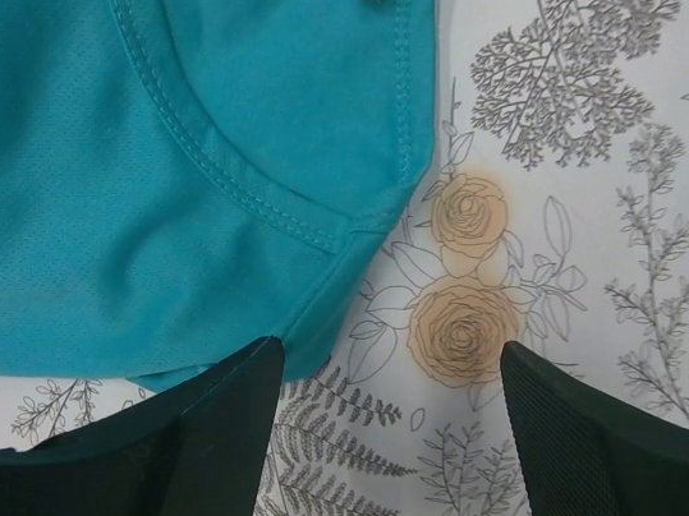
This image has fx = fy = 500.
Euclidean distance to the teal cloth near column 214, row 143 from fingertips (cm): 9.1
